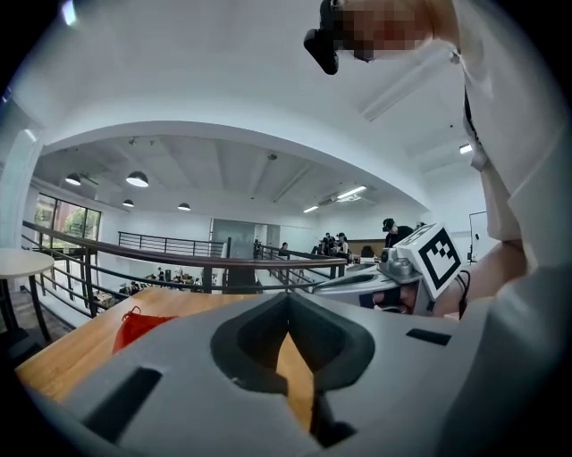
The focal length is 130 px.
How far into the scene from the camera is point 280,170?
4.45 metres

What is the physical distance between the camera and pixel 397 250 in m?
0.16

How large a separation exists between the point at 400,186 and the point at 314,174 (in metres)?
2.86

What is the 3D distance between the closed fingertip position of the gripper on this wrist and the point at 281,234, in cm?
618.2

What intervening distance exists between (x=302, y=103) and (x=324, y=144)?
26.10 inches

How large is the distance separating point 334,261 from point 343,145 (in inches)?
57.62

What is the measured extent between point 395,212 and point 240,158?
5520 mm

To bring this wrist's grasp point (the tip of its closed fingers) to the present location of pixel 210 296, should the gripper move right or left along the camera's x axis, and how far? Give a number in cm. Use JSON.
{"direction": "left", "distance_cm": 51.3}

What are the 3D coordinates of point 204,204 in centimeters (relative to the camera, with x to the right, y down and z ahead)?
(-375.0, -98.7, 567.7)

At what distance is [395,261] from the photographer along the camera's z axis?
15.3cm

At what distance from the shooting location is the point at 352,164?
1537 mm

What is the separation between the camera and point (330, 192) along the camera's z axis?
563.1 centimetres

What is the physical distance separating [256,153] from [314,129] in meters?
2.68

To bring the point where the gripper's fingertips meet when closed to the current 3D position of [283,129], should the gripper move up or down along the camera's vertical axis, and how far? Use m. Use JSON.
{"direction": "up", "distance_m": 1.054}

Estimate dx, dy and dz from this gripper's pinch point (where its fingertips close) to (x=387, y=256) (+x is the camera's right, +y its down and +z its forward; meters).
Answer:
(0.142, -0.008, 0.059)

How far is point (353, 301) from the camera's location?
139mm

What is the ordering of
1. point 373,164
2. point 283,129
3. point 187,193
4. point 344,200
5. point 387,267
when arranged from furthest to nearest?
point 187,193, point 344,200, point 373,164, point 283,129, point 387,267

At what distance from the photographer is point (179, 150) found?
10.212 ft

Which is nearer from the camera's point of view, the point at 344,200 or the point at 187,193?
the point at 344,200

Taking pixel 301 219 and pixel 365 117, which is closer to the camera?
pixel 365 117

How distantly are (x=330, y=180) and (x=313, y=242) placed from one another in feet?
10.91

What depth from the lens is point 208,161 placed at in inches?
151.78

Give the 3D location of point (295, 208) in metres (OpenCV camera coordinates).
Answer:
(0.508, -0.903, 6.801)

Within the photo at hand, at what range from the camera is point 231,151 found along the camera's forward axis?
348.7 cm

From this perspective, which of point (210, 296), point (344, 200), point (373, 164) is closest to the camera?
point (210, 296)

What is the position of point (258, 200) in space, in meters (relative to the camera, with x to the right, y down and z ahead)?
(-1.297, -1.259, 6.454)

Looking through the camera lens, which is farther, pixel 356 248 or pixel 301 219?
pixel 301 219
